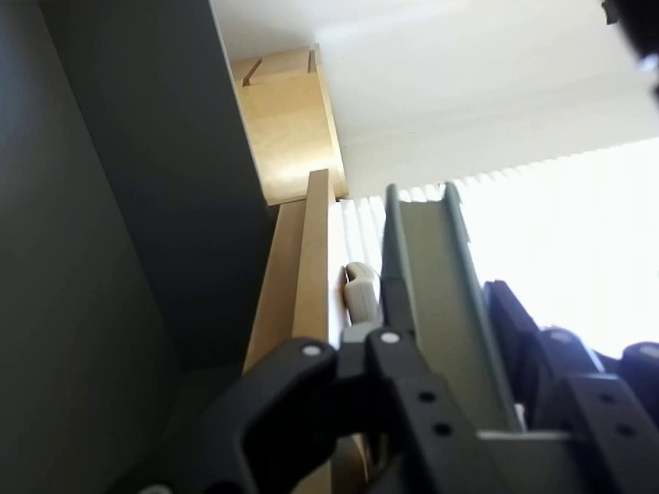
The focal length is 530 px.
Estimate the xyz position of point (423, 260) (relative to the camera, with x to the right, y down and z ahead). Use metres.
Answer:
(0.034, 0.005, 0.189)

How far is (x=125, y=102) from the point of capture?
1.773 ft

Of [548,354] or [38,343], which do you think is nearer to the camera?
[548,354]

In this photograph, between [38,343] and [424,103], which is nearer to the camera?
[38,343]

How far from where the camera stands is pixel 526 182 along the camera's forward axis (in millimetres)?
1604

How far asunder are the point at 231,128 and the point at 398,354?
469 mm

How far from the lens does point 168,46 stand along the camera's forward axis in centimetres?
51.6

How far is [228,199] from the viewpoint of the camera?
58.1 centimetres

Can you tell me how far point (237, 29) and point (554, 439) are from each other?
233.0 cm

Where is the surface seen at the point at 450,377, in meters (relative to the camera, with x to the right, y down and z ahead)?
(0.034, 0.037, 0.150)

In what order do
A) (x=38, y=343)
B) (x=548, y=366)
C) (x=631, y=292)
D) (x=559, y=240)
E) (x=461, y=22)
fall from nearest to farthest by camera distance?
(x=548, y=366) → (x=38, y=343) → (x=631, y=292) → (x=559, y=240) → (x=461, y=22)

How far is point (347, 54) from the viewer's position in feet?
7.29

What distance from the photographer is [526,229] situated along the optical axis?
4.377 ft

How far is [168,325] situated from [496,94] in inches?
79.76

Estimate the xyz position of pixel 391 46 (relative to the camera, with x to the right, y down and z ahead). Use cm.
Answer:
(25.6, -82.6, 220.4)

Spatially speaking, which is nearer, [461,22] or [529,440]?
[529,440]

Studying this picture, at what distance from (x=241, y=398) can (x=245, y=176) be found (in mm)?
484

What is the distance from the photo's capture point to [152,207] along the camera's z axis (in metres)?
0.59

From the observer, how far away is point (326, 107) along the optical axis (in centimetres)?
183.5

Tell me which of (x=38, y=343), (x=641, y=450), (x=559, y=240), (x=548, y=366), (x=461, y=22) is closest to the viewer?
(x=641, y=450)

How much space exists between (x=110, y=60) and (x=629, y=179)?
4.736 feet

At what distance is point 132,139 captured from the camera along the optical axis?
55.7cm

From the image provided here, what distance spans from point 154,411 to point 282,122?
137.8 cm
